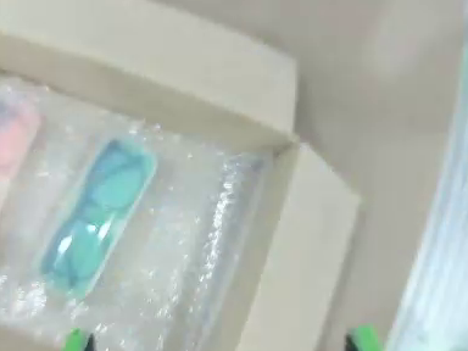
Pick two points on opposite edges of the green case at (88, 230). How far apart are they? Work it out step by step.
Physical size ≈ 15.4 cm
Edge pixels: (58, 286), (137, 143)
Size in the image = √((137 - 58)² + (286 - 143)²) = 163 px
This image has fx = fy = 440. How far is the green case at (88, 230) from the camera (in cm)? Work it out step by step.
Depth = focal length · physical size / size in the image = 440 · 15.4 / 163 = 41.6 cm
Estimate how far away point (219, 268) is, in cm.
43.8
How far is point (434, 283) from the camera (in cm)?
63.0
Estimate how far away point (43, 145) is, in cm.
42.3
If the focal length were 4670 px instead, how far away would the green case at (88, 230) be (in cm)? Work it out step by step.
Depth = focal length · physical size / size in the image = 4670 · 15.4 / 163 = 441.2 cm
